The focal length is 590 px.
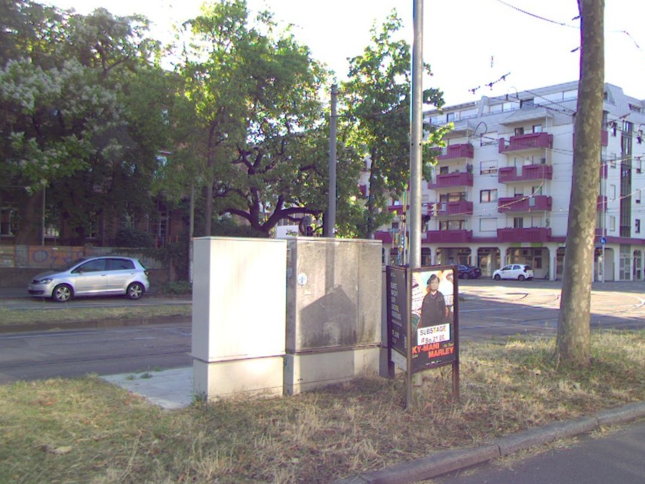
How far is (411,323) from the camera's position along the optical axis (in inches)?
204

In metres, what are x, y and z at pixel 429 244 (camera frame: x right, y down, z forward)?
(11.63, 0.24, 63.87)

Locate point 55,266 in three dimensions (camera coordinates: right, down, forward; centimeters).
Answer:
(-945, 84, 2091)

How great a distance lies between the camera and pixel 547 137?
178 ft

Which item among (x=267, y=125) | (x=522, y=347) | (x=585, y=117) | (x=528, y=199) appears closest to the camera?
(x=585, y=117)

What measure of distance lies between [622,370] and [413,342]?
3.03 metres

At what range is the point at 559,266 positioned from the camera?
7135 mm

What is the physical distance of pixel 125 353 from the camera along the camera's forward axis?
9057 mm

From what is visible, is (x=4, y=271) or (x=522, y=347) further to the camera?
(x=4, y=271)

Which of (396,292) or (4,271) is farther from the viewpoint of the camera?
(4,271)

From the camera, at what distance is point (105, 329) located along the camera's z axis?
11622 millimetres

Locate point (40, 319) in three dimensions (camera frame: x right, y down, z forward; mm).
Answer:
(-5787, 1530, 12100)

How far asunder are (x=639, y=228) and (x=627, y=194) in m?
4.01

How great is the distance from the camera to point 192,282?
17.7ft

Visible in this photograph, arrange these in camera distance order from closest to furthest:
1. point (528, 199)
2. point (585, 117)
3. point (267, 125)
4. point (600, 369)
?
point (600, 369) → point (585, 117) → point (267, 125) → point (528, 199)

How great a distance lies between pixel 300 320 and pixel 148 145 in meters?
31.1

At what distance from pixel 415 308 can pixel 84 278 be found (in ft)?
59.5

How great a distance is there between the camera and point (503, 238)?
57791mm

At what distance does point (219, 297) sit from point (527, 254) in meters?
61.4

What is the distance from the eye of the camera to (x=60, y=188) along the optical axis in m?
30.2

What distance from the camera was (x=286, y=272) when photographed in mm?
5869

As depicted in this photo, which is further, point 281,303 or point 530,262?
point 530,262

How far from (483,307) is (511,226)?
3992 centimetres
